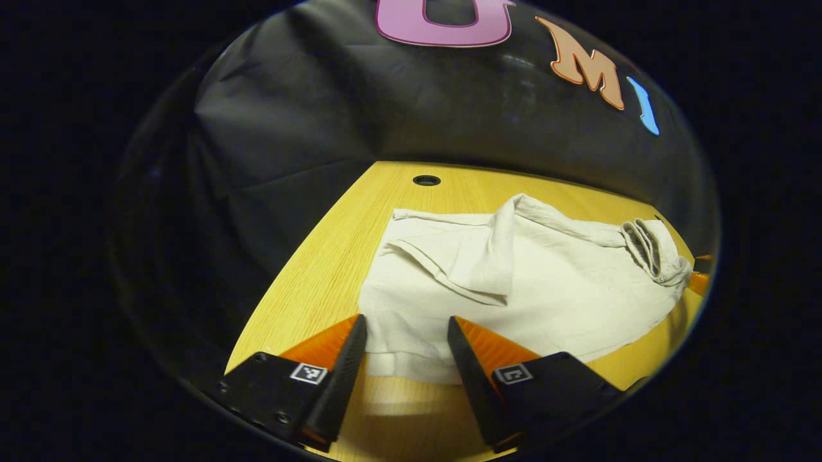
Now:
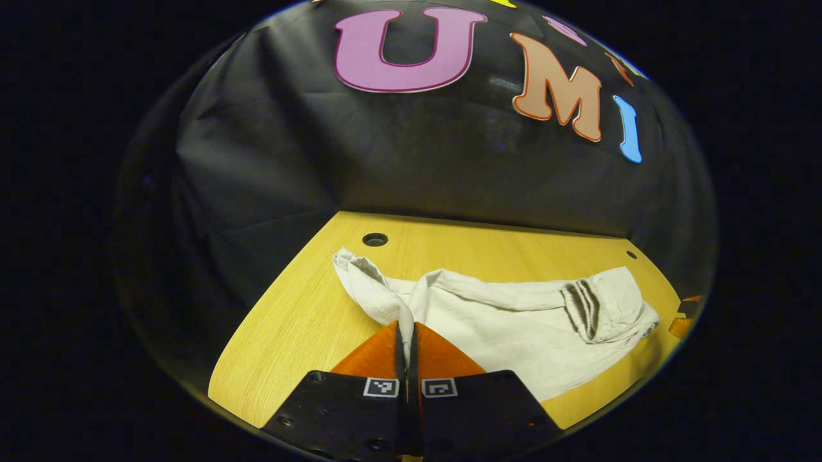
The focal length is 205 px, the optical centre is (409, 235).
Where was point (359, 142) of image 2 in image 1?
[405, 88]
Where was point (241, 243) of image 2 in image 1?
[265, 203]
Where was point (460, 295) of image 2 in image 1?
[542, 223]
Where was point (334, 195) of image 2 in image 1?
[372, 144]
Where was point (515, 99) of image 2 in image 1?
[552, 63]
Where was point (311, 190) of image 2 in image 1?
[349, 137]
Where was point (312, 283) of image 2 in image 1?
[368, 221]
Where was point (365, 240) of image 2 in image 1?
[416, 181]
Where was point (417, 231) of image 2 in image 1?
[466, 178]
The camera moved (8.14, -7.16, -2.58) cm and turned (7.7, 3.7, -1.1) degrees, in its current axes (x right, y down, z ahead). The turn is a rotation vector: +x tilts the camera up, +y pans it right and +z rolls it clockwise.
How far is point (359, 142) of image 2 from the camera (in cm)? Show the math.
Match in image 1: (405, 88)
Lens distortion: too large to triangulate
Estimated depth ≈ 38.1 cm
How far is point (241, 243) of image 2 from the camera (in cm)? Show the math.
Match in image 1: (265, 203)
Lens distortion: too large to triangulate
Estimated depth ≈ 44.9 cm
